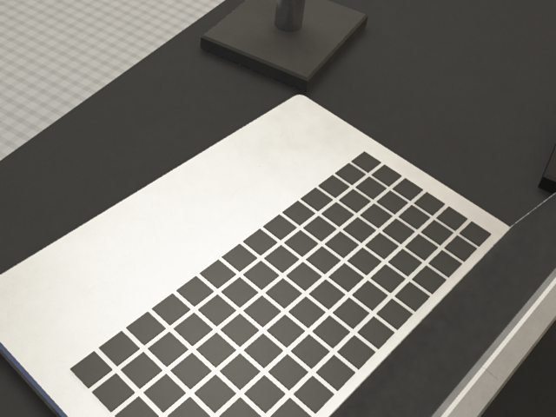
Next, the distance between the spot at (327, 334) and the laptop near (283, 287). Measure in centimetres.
4.1 cm

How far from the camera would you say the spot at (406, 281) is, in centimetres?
43.6 cm

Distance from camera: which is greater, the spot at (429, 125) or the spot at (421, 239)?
The spot at (429, 125)

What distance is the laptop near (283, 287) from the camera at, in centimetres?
42.1 cm

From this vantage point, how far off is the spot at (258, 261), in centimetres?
43.5 cm

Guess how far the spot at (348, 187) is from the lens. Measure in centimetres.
48.7 cm

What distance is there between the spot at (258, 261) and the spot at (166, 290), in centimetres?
6.1 cm

